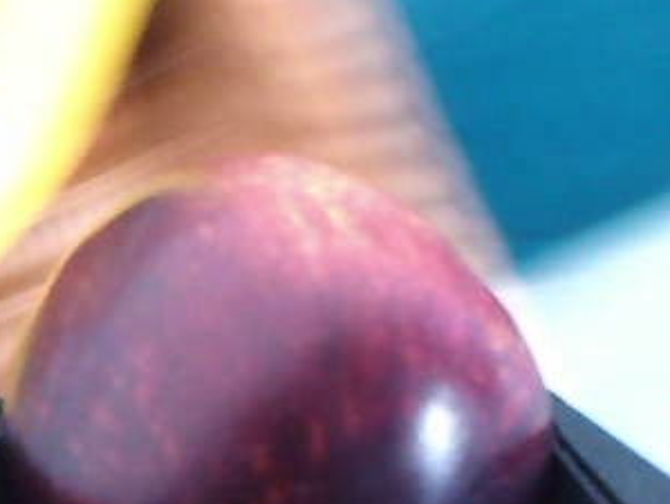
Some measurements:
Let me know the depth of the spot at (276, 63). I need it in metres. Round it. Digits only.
0.24
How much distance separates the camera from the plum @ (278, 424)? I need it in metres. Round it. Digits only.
0.09
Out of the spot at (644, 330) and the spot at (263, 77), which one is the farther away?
spot at (644, 330)
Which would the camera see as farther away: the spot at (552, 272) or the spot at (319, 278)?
spot at (552, 272)
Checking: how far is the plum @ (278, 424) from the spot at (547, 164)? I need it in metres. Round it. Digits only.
0.22
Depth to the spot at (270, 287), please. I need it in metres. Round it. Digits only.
0.10
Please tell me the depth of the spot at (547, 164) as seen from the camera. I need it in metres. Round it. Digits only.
0.30
